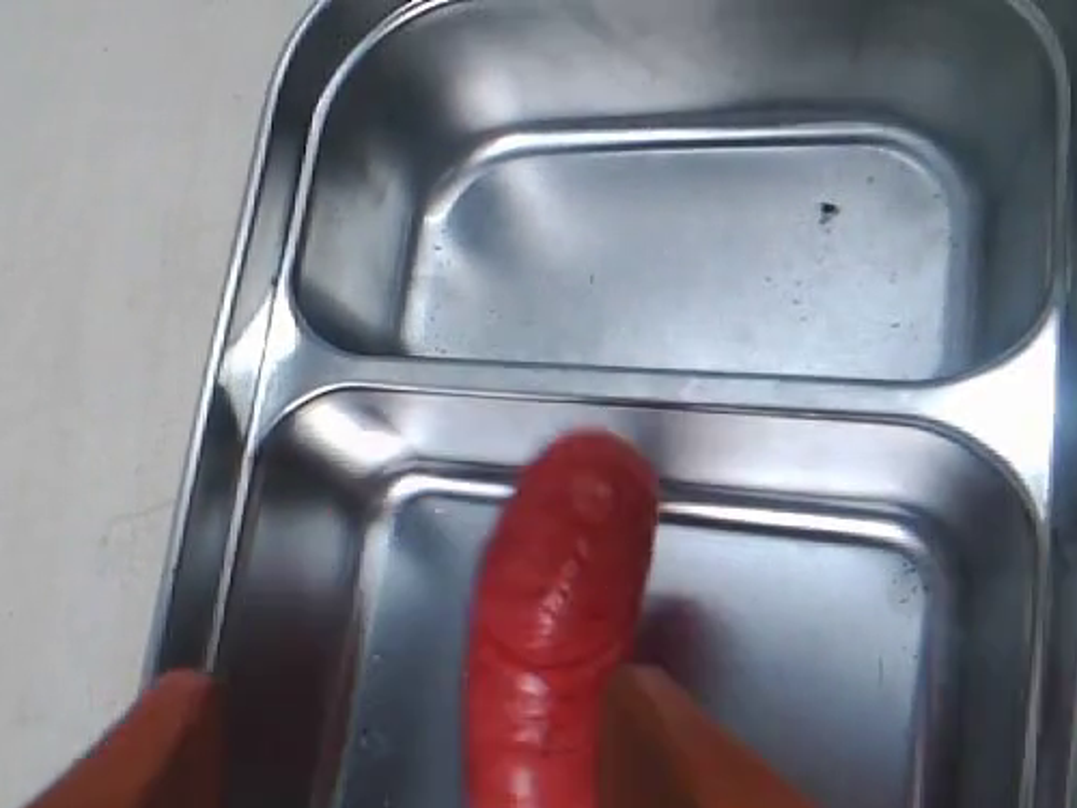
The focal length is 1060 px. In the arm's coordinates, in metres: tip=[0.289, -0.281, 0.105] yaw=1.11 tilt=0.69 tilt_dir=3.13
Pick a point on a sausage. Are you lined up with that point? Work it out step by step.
Sausage: at (556, 684)
Where the gripper would land if lowered vertically: (526, 749)
Offset right in the image ≈ 0.005 m
Offset up in the image ≈ 0.010 m
Image right, in the arm's axes = (cos(yaw), sin(yaw)) = (cos(1.11), sin(1.11)) = (0.445, 0.896)
Image up, in the arm's axes = (-sin(yaw), cos(yaw)) = (-0.896, 0.445)
Move = offset right · image right + offset up · image up = 0.005 · (0.445, 0.896) + 0.010 · (-0.896, 0.445) = (-0.007, 0.009) m
New position = tip + move = (0.289, -0.281) + (-0.007, 0.009) = (0.282, -0.272) m
Length of the move = √((-0.007)² + 0.009²) = 0.011 m
Lined up (within 0.02 m)? 0.011 < 0.02, so yes
